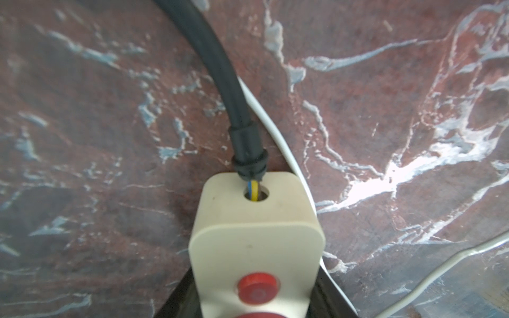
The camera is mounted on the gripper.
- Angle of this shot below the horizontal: 61°
